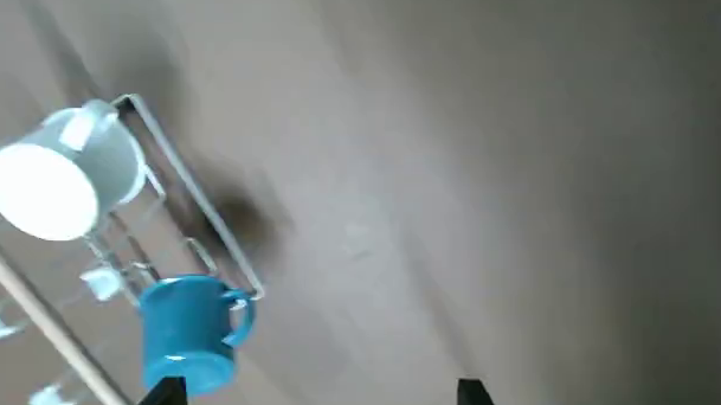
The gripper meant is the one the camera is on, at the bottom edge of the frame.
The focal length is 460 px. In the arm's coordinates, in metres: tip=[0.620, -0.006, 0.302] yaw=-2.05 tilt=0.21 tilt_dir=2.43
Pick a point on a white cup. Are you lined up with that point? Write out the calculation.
White cup: at (79, 166)
Where the gripper would land: (360, 188)
Gap right in the image ≈ -0.168 m
Gap up in the image ≈ 0.049 m
Image right, in the arm's axes = (cos(yaw), sin(yaw)) = (cos(-2.05), sin(-2.05)) = (-0.461, -0.887)
Image up, in the arm's axes = (-sin(yaw), cos(yaw)) = (0.887, -0.461)
Move = gap right × image right + gap up × image up = -0.168 × (-0.461, -0.887) + 0.049 × (0.887, -0.461) = (0.121, 0.126) m
Goal = tip + move = (0.620, -0.006) + (0.121, 0.126) = (0.741, 0.120) m
Length of the move = √(0.121² + 0.126²) = 0.175 m
Lined up (within 0.02 m)? 0.175 ≥ 0.02, so no
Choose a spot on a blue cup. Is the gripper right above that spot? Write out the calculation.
Blue cup: at (190, 336)
Where the gripper would land: (360, 188)
Gap right in the image ≈ -0.114 m
Gap up in the image ≈ -0.072 m
Image right, in the arm's axes = (cos(yaw), sin(yaw)) = (cos(-2.05), sin(-2.05)) = (-0.461, -0.887)
Image up, in the arm's axes = (-sin(yaw), cos(yaw)) = (0.887, -0.461)
Move = gap right × image right + gap up × image up = -0.114 × (-0.461, -0.887) + (-0.072) × (0.887, -0.461) = (-0.011, 0.134) m
Goal = tip + move = (0.620, -0.006) + (-0.011, 0.134) = (0.609, 0.128) m
Length of the move = √((-0.011)² + 0.134²) = 0.134 m
Lined up (within 0.02 m)? 0.134 ≥ 0.02, so no
